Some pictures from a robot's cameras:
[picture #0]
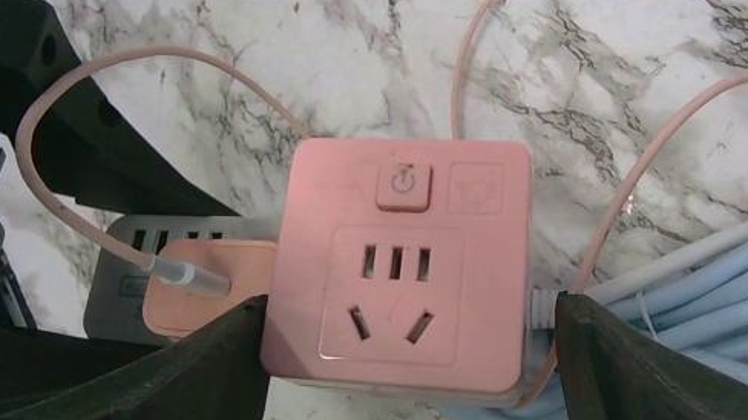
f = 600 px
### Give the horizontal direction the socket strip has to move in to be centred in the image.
Right.

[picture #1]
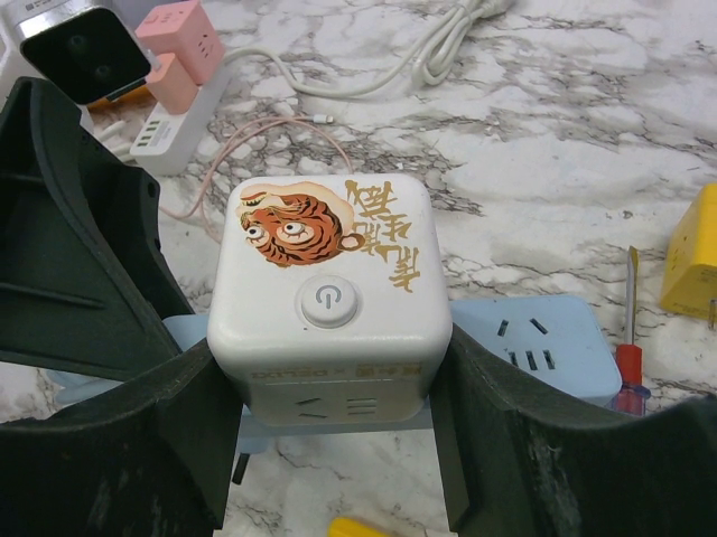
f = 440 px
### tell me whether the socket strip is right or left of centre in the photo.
Right.

